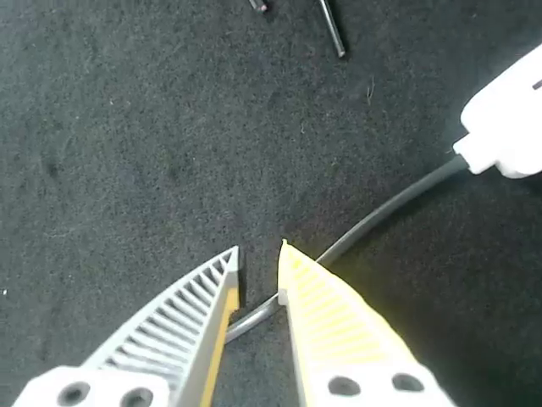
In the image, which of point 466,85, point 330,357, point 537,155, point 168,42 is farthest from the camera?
point 168,42

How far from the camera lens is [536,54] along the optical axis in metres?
0.103

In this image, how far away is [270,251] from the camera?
14.5 cm

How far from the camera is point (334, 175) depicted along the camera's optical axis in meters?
0.139

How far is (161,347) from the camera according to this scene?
87 mm

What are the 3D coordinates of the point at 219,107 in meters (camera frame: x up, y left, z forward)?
(0.037, 0.017, 0.155)

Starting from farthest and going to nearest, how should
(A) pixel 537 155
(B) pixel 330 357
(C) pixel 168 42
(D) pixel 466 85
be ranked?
(C) pixel 168 42
(D) pixel 466 85
(A) pixel 537 155
(B) pixel 330 357

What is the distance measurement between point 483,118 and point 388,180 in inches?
1.36

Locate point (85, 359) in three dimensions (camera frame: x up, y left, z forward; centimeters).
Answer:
(-6.9, 7.5, 16.6)

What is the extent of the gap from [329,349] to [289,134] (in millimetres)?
85

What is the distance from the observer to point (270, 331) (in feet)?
0.467

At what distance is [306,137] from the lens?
14.4cm

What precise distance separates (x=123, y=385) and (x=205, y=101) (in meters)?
0.113

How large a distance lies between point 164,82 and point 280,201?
7.2 centimetres

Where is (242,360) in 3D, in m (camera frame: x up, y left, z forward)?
(-0.061, 0.007, 0.145)

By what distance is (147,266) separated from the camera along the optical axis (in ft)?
0.525

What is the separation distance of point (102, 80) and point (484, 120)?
0.497ft

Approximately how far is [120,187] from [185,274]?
4.8 cm

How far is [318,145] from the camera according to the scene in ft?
0.465

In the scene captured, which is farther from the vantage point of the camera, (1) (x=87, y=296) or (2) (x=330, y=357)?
(1) (x=87, y=296)

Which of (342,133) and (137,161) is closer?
(342,133)

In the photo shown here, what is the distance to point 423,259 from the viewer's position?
0.422ft
